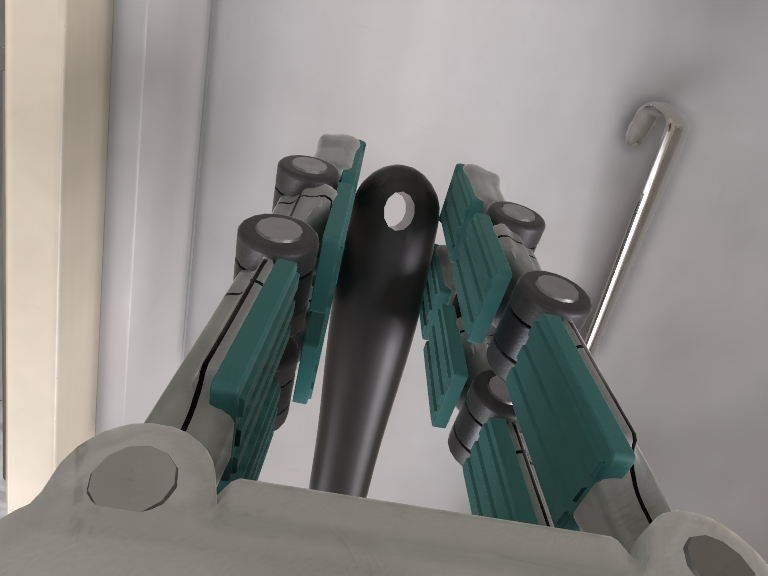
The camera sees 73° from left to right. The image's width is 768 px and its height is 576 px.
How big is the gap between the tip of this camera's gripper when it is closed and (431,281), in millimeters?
16

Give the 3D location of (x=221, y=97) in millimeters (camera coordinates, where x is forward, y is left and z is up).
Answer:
(265, 83, 98)

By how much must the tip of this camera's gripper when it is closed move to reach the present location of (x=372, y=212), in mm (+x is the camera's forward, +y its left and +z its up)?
(3, 6, 12)

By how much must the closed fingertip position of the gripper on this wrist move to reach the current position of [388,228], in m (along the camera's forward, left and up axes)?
(0.003, 0.001, 0.007)

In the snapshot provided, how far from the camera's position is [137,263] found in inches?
8.31

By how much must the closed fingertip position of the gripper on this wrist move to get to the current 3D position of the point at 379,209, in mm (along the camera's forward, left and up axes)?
(3, 4, 13)

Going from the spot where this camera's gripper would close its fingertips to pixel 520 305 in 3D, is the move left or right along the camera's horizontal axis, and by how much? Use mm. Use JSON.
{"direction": "right", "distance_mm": 24}

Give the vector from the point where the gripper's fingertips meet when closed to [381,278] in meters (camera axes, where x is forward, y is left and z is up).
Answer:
(0.005, 0.003, -0.007)

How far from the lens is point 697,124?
11.12 inches

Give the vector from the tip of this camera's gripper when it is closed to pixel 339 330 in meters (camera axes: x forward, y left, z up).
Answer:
(0.010, 0.016, -0.023)

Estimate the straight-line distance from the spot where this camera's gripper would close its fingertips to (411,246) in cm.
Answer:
0.8

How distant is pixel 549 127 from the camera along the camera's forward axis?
0.28 m

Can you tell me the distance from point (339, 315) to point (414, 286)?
0.081 ft

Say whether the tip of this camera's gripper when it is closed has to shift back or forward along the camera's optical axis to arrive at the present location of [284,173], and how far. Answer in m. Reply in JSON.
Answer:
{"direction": "back", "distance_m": 0.030}

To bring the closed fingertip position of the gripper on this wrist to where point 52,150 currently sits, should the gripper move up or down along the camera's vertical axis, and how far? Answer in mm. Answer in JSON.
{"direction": "up", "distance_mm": 34}

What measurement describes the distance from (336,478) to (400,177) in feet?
0.32

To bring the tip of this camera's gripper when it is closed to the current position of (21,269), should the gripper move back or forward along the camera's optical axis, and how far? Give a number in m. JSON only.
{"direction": "forward", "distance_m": 0.026}

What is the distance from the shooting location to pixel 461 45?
0.870 ft

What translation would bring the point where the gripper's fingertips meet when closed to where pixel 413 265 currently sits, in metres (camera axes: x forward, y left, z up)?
(0.006, -0.006, -0.003)

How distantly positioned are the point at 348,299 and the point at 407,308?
1.8 centimetres
